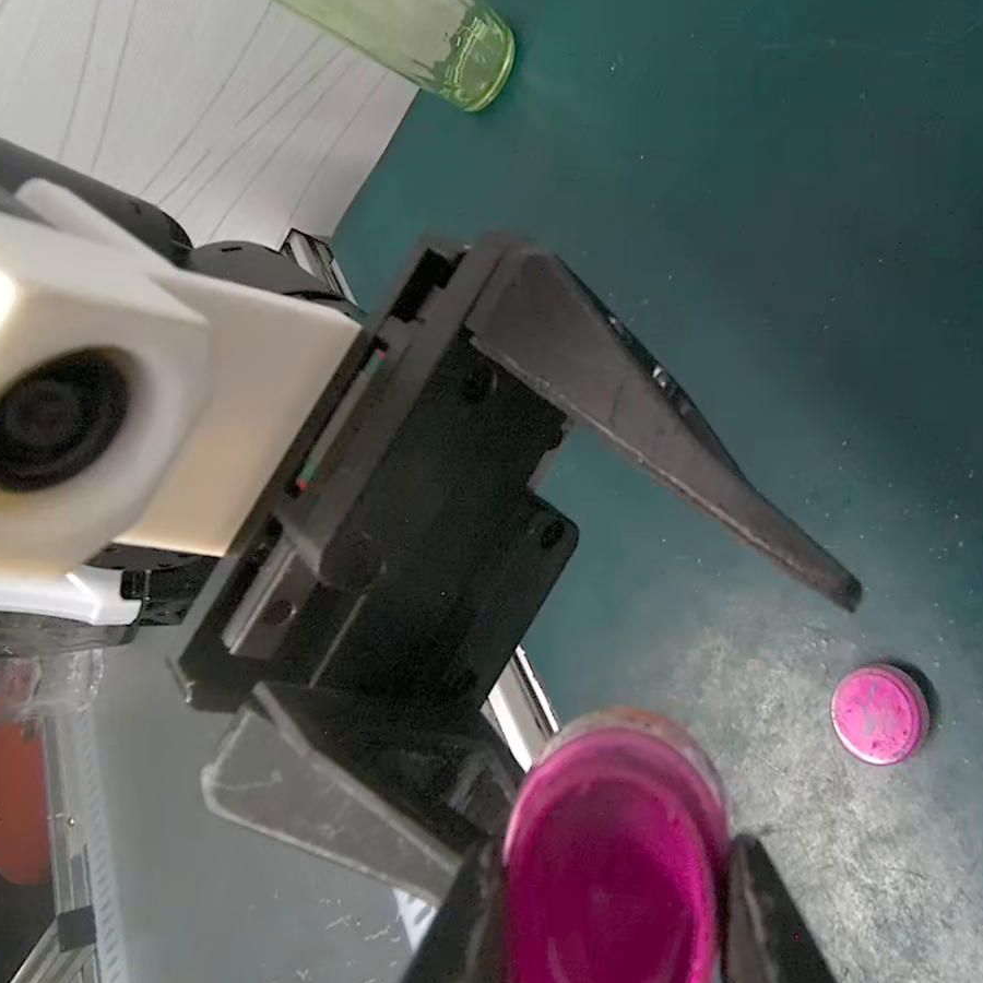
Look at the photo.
<question>Please compute the straight-line distance between the magenta lid near (619, 808) and the pink lid near (881, 712). In cm, please.</question>
<answer>21.4 centimeters</answer>
<question>Ignore everything else; how wide is the pink lid near (881, 712)? In cm, please.</question>
<answer>3.4 centimeters</answer>
<question>What's the distance from my viewpoint to the magenta lid near (619, 808)? In cm, please.</question>
<answer>9.1 centimeters</answer>
